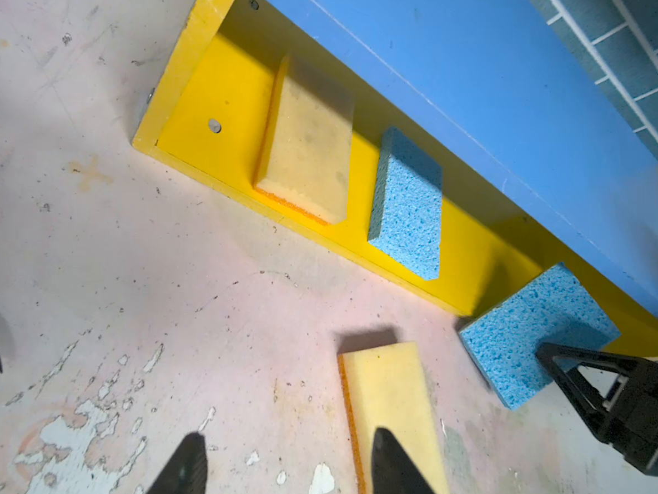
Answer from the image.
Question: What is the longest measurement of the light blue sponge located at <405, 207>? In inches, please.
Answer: About 4.7in.

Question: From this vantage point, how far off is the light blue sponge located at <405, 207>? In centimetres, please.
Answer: Its depth is about 33.1cm.

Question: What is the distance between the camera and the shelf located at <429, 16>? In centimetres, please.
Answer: The camera is 18.7cm from the shelf located at <429, 16>.

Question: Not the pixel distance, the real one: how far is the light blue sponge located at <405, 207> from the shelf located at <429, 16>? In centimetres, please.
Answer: That's roughly 16.9cm.

